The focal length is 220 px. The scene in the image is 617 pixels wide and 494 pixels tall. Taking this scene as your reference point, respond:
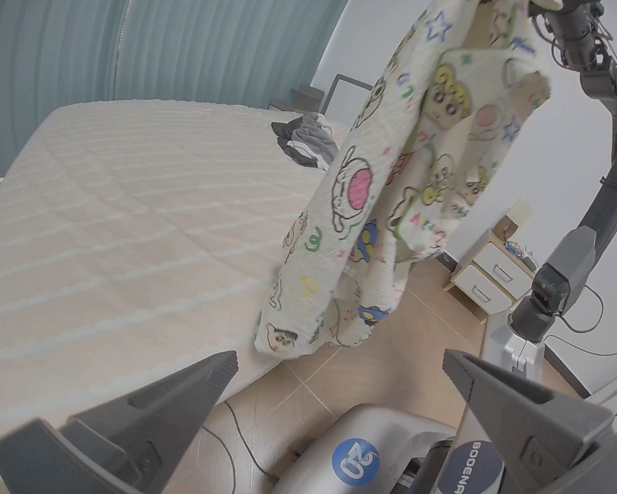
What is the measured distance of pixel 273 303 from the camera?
234mm

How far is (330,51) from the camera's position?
1608 millimetres

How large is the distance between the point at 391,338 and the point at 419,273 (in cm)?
57.8

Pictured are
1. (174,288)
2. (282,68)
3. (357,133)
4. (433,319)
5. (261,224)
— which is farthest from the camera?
(282,68)

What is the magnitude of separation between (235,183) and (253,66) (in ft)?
5.082

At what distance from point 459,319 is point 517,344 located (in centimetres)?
94.2

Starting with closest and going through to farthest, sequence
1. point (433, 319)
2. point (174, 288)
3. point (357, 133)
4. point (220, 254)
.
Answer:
point (357, 133) < point (174, 288) < point (220, 254) < point (433, 319)

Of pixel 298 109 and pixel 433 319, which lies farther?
pixel 298 109

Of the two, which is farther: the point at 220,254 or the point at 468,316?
the point at 468,316

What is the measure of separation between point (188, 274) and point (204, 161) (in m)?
0.434

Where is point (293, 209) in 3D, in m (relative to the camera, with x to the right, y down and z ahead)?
(-0.041, -0.095, 0.561)

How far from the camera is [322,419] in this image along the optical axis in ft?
1.878

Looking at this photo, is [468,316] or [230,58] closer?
[468,316]

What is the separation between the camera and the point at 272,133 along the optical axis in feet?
3.351

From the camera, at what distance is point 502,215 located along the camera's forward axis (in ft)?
3.455

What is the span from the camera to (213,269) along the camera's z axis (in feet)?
1.127

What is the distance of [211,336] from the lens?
0.896 feet

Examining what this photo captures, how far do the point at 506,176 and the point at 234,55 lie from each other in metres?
2.068

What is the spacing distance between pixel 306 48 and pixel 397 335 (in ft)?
7.755

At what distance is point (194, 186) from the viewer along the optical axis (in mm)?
501

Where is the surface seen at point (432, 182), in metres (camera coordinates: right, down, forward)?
(0.100, -0.053, 0.156)

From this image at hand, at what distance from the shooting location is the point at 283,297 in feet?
0.725

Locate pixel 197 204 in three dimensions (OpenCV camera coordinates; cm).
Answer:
(-24.4, -9.0, 45.1)
